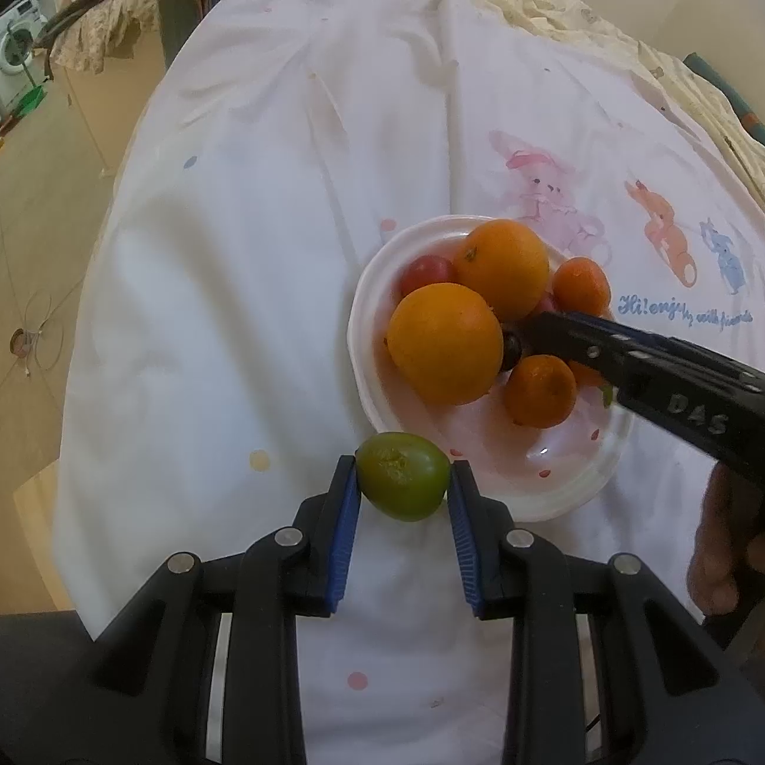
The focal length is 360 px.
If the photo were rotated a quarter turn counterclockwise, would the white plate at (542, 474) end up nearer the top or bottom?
Top.
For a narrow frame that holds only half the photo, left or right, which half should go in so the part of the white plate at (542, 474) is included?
Right.
